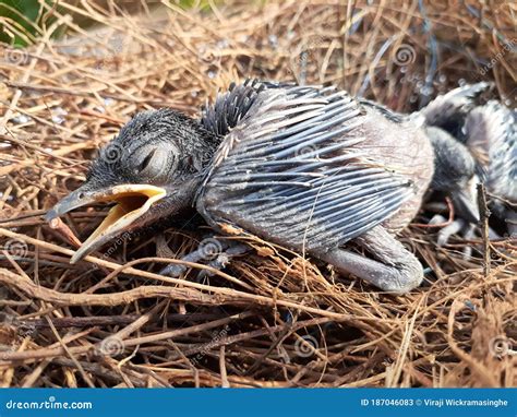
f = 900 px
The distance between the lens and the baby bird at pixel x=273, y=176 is 19.6 centimetres.
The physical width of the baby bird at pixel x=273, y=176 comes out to 3.4 centimetres.
